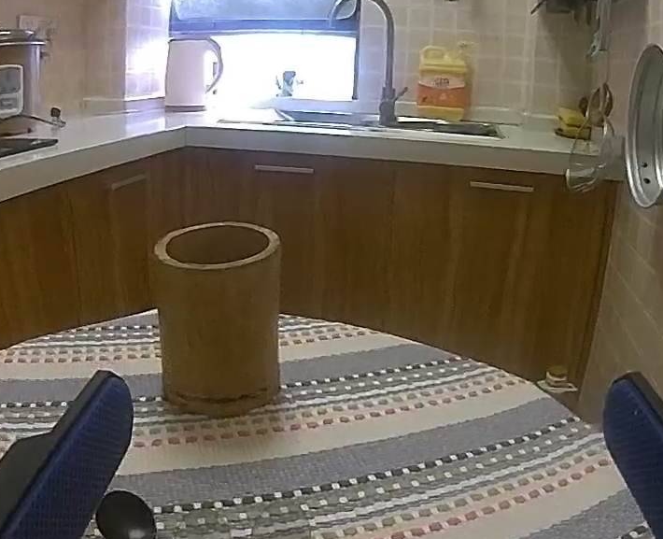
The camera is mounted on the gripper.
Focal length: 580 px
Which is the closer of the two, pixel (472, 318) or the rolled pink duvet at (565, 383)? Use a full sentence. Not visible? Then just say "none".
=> none
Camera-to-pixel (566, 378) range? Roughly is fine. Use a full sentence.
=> In camera coordinates, pixel (566, 378) has a depth of 4 ft.
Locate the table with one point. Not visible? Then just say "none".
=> (468, 439)
